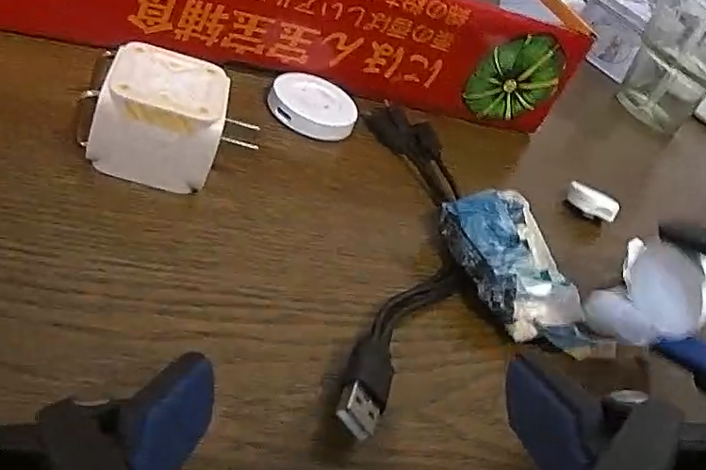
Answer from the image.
Working leftmost-first in the camera view, which should be grasped before the other, the blue wrapper or the white charger? The white charger.
Which half, top or bottom, does the blue wrapper occupy after the frame is given a three-quarter turn anticlockwise? Bottom.
If one sentence says the white charger is not left of centre and another says the white charger is not right of centre, which sentence is wrong, the first or the second? The first.
With image rows numbered from the top starting at zero, is the row number of the white charger smaller than that of the blue wrapper? Yes.
